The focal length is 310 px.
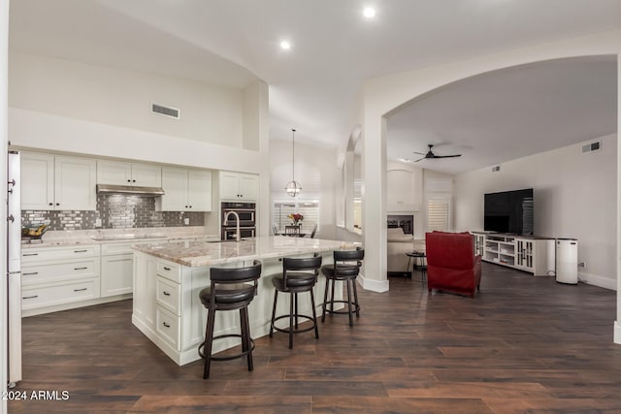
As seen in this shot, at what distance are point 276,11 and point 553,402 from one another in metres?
4.40

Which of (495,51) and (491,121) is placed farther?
(491,121)

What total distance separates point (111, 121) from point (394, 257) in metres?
5.50

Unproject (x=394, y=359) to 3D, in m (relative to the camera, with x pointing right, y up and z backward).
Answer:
(0.74, -1.34, -2.71)

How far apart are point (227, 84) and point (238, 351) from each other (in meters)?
4.94

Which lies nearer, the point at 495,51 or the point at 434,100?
the point at 495,51

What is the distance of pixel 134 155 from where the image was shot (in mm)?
4621

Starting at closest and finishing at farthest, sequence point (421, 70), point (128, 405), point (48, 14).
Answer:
point (128, 405) → point (48, 14) → point (421, 70)

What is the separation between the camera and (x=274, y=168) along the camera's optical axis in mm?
10430

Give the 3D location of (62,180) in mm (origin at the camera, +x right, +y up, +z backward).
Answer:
(-3472, 367, -4312)

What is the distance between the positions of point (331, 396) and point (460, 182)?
1012 cm

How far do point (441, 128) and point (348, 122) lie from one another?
2.16m

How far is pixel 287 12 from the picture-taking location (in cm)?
355

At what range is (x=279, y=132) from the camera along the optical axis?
9.45 m

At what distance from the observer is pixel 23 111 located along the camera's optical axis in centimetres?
378

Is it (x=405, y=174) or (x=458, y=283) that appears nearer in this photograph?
(x=458, y=283)

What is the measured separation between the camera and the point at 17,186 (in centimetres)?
223

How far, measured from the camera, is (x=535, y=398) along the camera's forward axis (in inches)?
84.7

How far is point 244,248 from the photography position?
10.5ft

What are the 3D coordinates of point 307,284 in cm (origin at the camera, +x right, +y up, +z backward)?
(-3, -76, -301)

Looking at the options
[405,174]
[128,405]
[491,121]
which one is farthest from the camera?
[405,174]

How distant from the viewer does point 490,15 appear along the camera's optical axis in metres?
3.14

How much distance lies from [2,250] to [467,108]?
19.6ft
